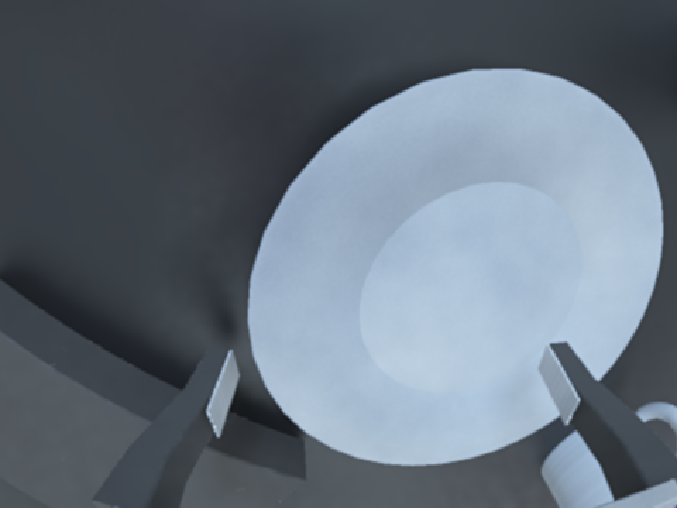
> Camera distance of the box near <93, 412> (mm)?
Looks like 114 millimeters.
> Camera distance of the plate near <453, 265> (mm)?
Looks like 121 millimeters.
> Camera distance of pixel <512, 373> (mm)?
Looks like 146 millimeters.
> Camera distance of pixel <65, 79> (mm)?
Looks like 88 millimeters.
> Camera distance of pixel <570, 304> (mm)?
Looks like 133 millimeters.
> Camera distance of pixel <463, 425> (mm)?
Looks like 147 millimeters.
